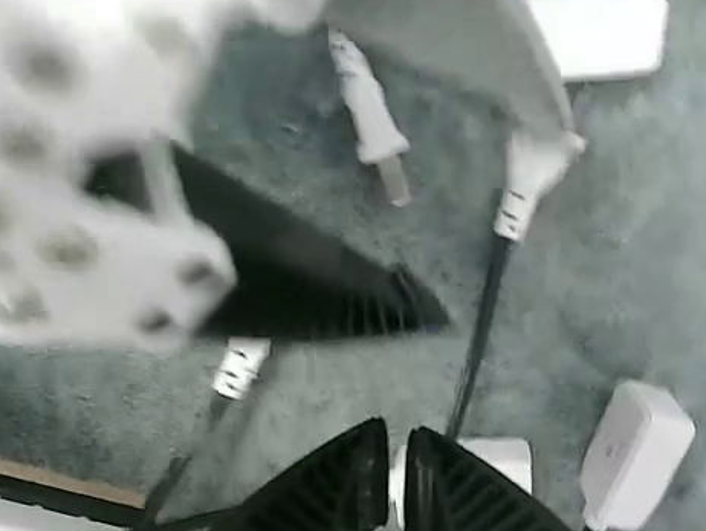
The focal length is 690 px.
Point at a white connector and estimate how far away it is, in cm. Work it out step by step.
Pixel: (382, 144)
Edge pixels: (329, 37), (408, 201)
Span in pixels = √((408 - 329)² + (201 - 37)²) = 182 px
True span ≈ 5.3 cm
Distance = focal length × true span / span in pixels = 690 × 5.3 / 182 = 20.1 cm
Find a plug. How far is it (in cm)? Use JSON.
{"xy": [538, 162], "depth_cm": 22.0}
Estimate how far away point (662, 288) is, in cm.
25.0
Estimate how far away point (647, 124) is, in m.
0.230
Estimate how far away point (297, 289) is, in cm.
11.7
